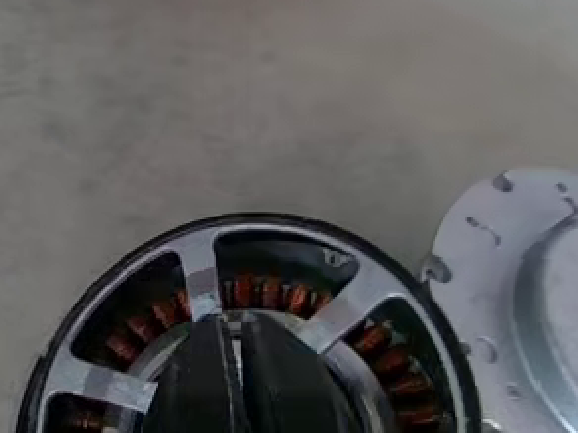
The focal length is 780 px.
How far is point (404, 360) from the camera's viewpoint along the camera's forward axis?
0.125 meters

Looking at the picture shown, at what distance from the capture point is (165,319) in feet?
0.410

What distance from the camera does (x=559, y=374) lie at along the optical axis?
0.485 ft

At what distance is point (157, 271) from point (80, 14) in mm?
148

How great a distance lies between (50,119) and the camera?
22.2 cm

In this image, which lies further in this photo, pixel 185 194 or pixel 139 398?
pixel 185 194

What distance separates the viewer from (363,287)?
0.421 ft

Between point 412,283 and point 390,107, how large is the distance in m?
0.109

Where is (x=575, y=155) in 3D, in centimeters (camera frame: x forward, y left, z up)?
(22.3, -7.4, 1.6)

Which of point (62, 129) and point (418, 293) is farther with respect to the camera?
point (62, 129)

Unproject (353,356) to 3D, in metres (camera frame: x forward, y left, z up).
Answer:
(0.125, -0.010, -0.022)

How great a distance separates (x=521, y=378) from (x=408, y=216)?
6.7 centimetres

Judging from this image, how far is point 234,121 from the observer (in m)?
0.224

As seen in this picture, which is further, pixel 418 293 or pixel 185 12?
pixel 185 12

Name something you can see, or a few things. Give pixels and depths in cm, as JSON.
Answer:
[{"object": "motor housing", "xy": [262, 293], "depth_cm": 13.0}]

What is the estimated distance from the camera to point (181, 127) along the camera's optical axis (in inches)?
8.74

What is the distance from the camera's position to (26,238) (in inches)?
7.87

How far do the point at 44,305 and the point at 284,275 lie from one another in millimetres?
84
